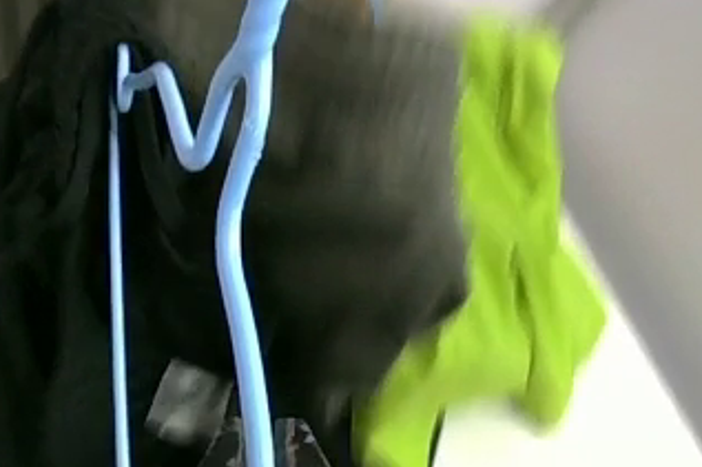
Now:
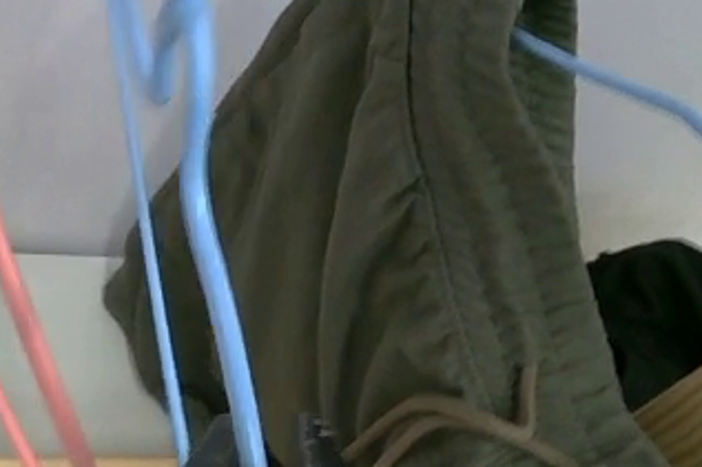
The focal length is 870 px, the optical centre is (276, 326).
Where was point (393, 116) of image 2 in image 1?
out of view
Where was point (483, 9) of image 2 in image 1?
out of view
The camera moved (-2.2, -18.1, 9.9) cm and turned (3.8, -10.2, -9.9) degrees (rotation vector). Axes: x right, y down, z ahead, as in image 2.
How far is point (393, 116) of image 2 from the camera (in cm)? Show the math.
In image 1: out of view, so can't triangulate
Estimated depth ≈ 30.4 cm
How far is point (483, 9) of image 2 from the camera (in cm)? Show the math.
In image 1: out of view, so can't triangulate
Estimated depth ≈ 26.7 cm
